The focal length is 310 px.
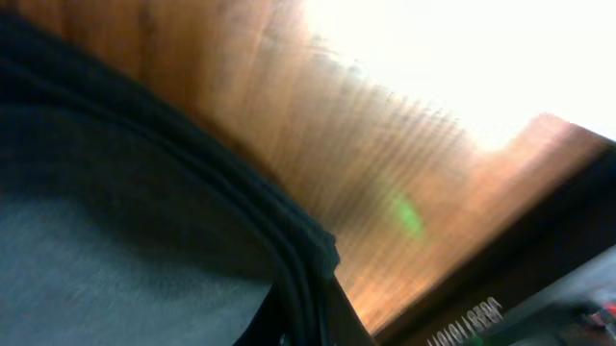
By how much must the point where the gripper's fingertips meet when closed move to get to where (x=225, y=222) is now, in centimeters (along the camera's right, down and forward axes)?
(-2.2, -2.1, -0.7)

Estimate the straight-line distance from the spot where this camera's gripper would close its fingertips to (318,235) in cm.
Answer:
1.6

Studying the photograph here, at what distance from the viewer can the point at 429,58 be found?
7.2 cm

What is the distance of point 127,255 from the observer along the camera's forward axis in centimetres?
8.8

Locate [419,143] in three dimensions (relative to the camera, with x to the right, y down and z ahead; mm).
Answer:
(33, -8, 89)

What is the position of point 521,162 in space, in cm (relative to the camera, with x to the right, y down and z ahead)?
(7.2, -0.3, 10.4)

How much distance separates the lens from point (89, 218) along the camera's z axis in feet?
0.252

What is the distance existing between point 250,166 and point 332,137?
0.022 m

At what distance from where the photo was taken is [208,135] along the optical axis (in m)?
0.072

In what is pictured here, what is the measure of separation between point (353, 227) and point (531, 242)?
2.96 inches

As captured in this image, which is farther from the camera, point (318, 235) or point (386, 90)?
point (318, 235)

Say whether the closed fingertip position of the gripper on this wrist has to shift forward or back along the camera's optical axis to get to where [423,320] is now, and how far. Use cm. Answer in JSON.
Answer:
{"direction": "forward", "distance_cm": 4.2}

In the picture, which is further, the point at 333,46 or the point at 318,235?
the point at 318,235

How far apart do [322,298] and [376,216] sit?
0.144ft

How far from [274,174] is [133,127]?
0.036 metres

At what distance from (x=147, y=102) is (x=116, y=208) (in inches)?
1.21

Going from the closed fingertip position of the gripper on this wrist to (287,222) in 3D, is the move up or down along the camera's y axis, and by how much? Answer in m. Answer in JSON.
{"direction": "up", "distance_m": 0.020}

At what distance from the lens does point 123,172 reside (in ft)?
0.236

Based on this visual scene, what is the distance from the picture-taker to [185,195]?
0.080m

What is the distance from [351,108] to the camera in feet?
0.251

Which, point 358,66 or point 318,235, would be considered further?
point 318,235

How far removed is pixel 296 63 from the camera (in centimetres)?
6.6

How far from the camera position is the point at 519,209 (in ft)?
0.359

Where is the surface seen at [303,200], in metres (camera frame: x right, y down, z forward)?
(0.000, 0.009, 0.094)

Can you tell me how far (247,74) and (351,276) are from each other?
9.6 cm
